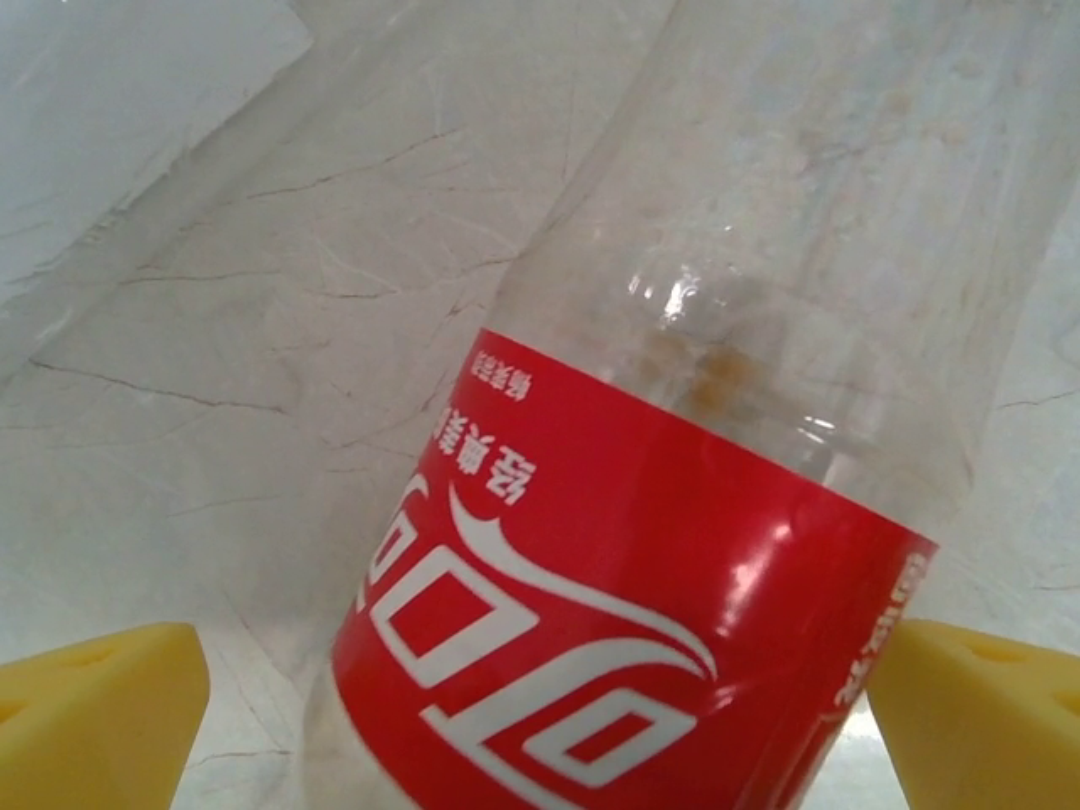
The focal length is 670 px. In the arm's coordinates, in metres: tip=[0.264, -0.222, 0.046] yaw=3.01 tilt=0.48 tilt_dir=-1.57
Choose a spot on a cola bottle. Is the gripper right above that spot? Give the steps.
Cola bottle: pixel (773, 201)
Where the gripper would land: (545, 602)
Error right in the image ≈ 0.041 m
Error up in the image ≈ 0.072 m
Image right, in the arm's axes = (cos(yaw), sin(yaw)) = (cos(3.01), sin(3.01)) = (-0.991, 0.131)
Image up, in the arm's axes = (-sin(yaw), cos(yaw)) = (-0.131, -0.991)
Move = error right · image right + error up · image up = 0.041 · (-0.991, 0.131) + 0.072 · (-0.131, -0.991) = (-0.050, -0.066) m
Target = tip + move = (0.264, -0.222) + (-0.050, -0.066) = (0.214, -0.288) m
Length of the move = √((-0.050)² + (-0.066)²) = 0.083 m
Lined up (within 0.02 m)? 0.083 ≥ 0.02, so no
